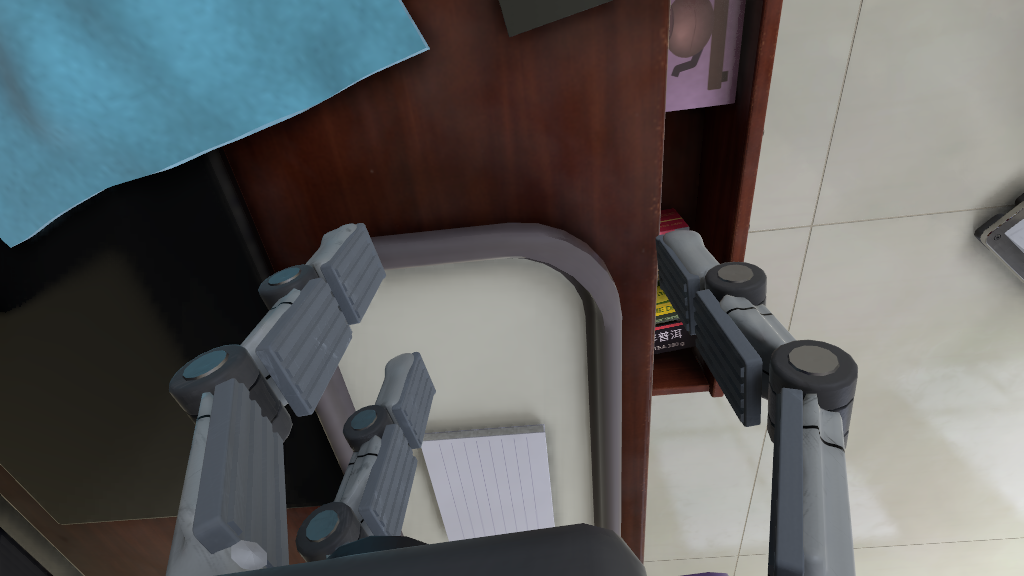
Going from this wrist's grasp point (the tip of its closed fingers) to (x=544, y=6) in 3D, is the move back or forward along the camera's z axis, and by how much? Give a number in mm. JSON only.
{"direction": "forward", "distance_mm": 19}

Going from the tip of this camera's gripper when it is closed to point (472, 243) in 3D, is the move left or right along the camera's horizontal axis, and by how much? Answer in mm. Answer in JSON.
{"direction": "left", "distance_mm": 23}

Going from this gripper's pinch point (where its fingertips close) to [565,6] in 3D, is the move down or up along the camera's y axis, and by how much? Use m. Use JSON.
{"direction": "up", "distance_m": 0.110}

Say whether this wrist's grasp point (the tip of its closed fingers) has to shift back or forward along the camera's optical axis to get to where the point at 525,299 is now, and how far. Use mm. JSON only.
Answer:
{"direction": "forward", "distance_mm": 86}

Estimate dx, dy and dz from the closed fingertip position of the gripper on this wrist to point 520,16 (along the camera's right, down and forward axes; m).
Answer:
(-0.002, -0.108, 0.021)

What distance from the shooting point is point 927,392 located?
0.82 m

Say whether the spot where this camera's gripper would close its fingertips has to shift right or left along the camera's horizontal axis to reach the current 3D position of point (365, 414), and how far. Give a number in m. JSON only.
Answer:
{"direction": "left", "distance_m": 0.053}

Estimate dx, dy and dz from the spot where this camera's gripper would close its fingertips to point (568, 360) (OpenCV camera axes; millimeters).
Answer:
(26, 32, 106)

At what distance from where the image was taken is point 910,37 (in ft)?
1.78

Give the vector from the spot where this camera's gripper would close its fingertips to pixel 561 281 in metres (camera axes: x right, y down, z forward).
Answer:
(0.019, -0.011, 0.081)

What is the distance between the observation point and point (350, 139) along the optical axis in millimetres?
208

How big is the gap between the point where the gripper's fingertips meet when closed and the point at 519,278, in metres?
0.08

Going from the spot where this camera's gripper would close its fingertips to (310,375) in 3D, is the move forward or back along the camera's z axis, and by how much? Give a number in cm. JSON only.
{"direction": "back", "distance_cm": 4.6}

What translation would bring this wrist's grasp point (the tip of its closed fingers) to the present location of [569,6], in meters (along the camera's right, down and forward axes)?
(0.016, -0.110, 0.019)

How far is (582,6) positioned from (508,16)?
0.089 feet

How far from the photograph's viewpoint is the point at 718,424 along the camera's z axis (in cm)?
85.5

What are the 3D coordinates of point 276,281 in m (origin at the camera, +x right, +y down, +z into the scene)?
(-0.061, -0.002, 0.123)

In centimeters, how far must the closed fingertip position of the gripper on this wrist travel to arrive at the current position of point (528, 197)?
8.4
